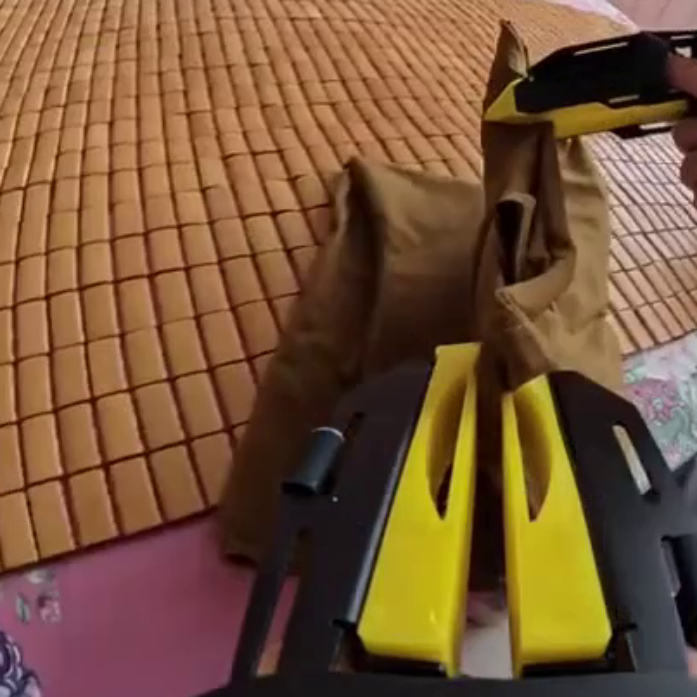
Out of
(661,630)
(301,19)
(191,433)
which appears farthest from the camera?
(301,19)

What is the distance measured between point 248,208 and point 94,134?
19.2 centimetres

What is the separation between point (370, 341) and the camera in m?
0.32

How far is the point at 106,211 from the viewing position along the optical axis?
36.2 cm

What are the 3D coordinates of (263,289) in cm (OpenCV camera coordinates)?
(-6.0, -4.0, 34.2)

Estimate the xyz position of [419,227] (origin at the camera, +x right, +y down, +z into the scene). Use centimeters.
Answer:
(5.4, -9.6, 38.0)

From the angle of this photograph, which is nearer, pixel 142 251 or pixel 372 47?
pixel 142 251

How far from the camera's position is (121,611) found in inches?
9.04

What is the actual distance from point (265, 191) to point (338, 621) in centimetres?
37.6

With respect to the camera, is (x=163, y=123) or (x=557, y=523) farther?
(x=163, y=123)

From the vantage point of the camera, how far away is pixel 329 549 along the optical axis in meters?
0.08

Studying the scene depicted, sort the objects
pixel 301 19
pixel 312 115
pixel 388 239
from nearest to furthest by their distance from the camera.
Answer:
pixel 388 239, pixel 312 115, pixel 301 19

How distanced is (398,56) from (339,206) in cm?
33.8

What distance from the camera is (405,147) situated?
45.7cm

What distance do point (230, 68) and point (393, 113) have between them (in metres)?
0.19

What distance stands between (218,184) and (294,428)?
0.22 meters

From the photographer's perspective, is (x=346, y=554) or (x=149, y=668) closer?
(x=346, y=554)

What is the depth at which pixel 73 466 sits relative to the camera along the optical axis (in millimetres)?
258

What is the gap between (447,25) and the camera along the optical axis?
67.5cm

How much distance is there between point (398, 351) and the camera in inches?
12.55

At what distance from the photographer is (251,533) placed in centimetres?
25.6

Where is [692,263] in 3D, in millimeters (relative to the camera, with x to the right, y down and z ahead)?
(383, -100, 449)

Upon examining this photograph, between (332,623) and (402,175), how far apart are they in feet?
1.30
